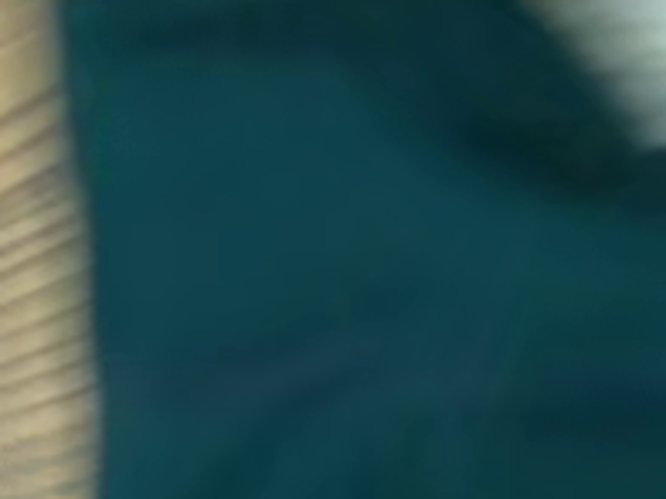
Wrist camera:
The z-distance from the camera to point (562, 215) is 21 centimeters.
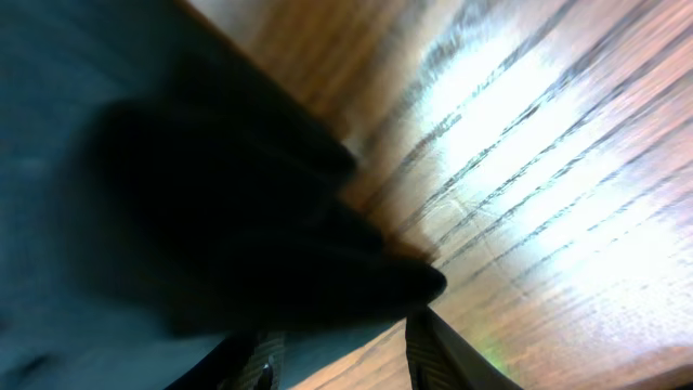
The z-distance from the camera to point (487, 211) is 9 centimeters.
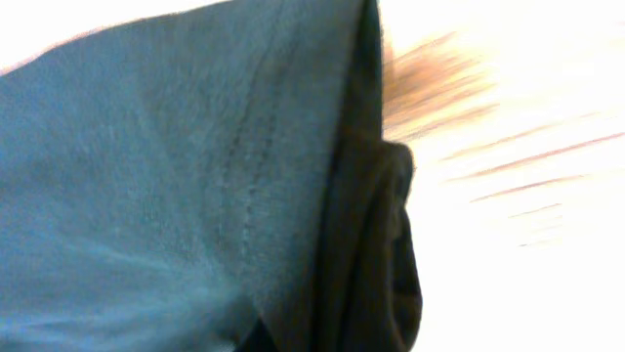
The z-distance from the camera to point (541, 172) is 12 centimeters.
